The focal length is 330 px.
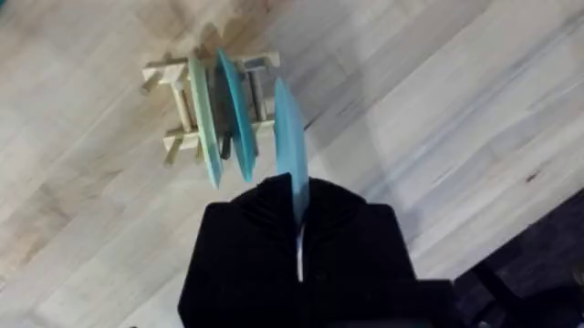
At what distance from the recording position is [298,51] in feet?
1.08

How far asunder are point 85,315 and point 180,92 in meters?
0.33

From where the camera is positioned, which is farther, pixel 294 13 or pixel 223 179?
pixel 223 179

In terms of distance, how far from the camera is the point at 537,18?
35.3 centimetres

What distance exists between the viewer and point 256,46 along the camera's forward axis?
0.32 meters

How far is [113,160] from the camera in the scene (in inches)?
13.66

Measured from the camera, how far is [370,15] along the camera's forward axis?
0.33 metres

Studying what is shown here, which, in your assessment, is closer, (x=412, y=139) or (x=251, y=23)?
(x=251, y=23)

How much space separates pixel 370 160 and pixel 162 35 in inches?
10.04

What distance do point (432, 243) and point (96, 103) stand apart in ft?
1.46

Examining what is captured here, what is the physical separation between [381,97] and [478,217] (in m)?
0.23

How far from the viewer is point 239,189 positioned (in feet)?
1.26

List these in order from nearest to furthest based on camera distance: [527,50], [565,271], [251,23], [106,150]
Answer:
[251,23], [106,150], [527,50], [565,271]

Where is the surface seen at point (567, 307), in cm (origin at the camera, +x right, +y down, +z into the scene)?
(152.5, 83.7, 187.5)

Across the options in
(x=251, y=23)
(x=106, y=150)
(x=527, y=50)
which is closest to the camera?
(x=251, y=23)

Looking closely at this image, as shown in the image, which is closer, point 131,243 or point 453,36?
point 453,36

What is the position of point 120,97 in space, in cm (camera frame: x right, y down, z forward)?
(-16.9, -6.0, 32.2)

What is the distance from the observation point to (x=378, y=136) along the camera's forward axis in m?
0.38

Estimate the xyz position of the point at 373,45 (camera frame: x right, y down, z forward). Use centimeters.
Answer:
(7.9, -11.6, 33.8)

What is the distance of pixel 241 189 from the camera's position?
38.3 cm

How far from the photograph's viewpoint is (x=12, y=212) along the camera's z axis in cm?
35.3

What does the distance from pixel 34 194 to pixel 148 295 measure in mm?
180

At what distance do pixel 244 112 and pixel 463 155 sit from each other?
301mm
